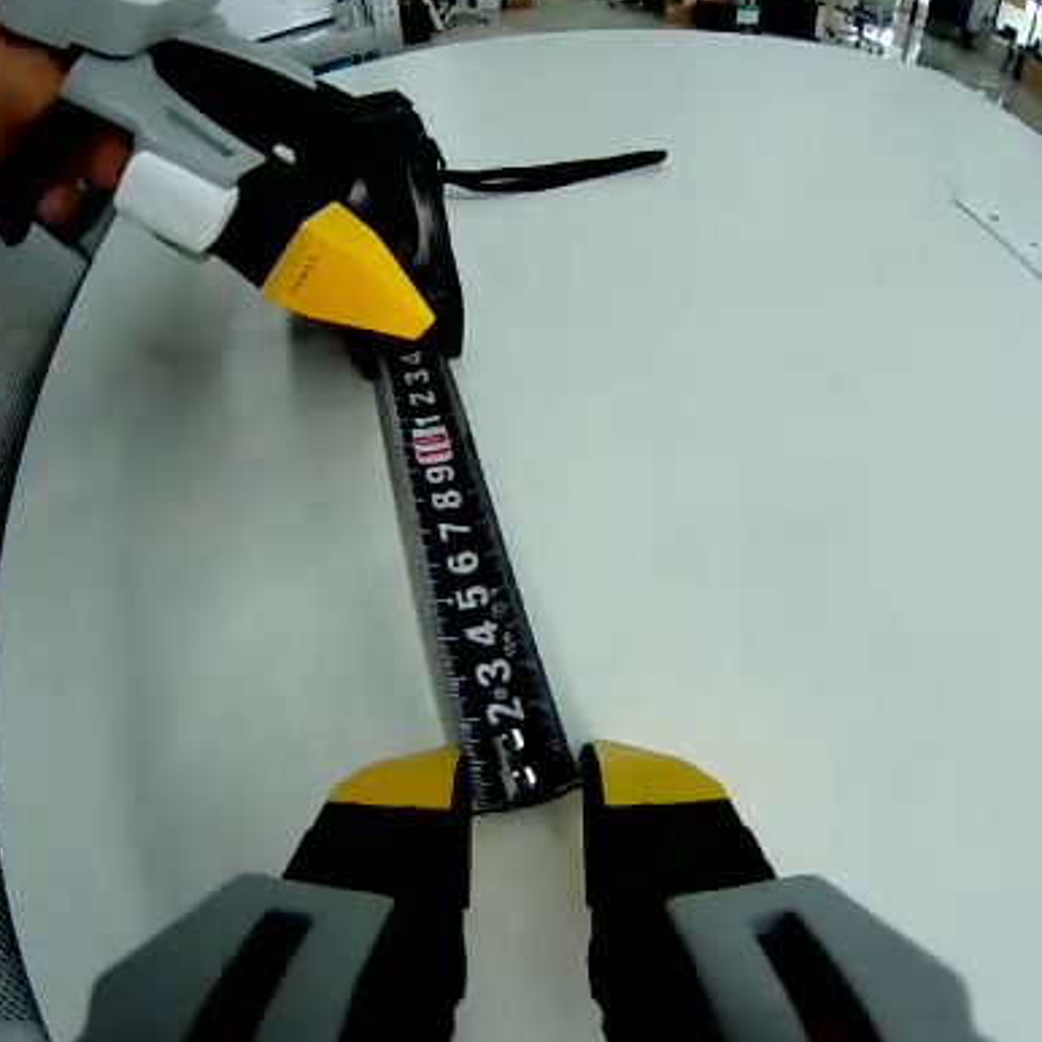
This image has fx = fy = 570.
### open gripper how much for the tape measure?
Approx. 0.024 m

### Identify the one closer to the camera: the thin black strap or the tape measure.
The tape measure

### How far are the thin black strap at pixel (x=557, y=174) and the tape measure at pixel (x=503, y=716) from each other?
Approx. 0.256 m

